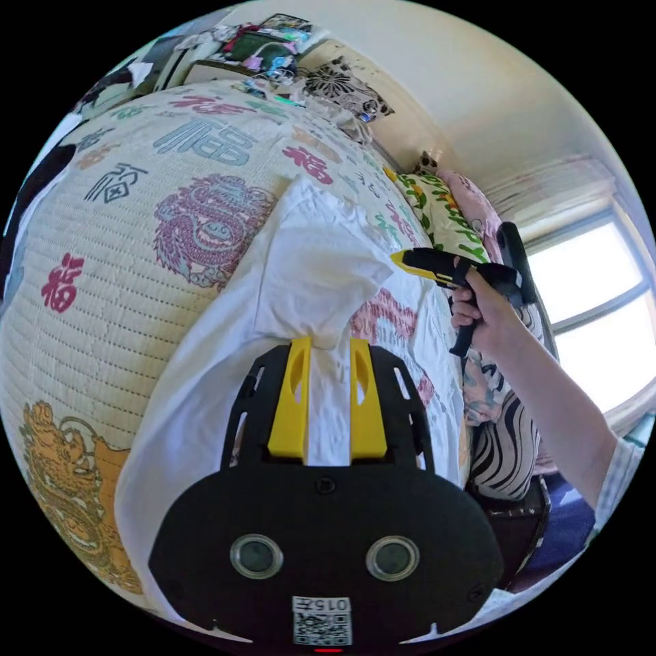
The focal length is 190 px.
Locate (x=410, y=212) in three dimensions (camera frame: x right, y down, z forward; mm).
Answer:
(503, -782, 1033)

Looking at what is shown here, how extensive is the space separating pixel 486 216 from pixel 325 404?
1.660m

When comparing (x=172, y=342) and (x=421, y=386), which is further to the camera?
(x=421, y=386)

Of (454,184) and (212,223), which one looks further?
(454,184)

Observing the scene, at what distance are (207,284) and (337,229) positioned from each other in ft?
0.919

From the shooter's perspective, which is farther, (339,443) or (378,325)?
(378,325)

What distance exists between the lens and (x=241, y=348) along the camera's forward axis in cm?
18.2

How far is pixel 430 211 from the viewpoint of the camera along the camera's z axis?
115.2 centimetres

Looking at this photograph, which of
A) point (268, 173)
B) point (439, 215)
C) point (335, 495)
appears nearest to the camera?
point (335, 495)

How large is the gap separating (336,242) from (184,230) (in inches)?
9.78

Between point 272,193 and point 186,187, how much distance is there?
0.146 meters

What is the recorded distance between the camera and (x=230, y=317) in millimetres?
176

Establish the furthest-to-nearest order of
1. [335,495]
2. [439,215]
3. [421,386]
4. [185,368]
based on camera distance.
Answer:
1. [439,215]
2. [421,386]
3. [185,368]
4. [335,495]

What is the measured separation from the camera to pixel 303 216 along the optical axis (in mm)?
297

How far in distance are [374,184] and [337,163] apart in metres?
0.273

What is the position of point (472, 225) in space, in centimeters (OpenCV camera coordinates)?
(105.2, -81.8, 107.0)

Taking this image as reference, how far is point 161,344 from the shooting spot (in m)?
0.130

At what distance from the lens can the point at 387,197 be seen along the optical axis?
0.769 m

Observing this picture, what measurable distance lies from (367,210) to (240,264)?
0.488 meters

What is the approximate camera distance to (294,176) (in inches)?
12.90

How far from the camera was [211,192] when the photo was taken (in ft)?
0.628

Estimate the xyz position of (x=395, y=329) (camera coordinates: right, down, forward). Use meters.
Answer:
(0.130, -0.011, 0.380)

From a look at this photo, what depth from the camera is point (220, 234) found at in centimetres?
19.1
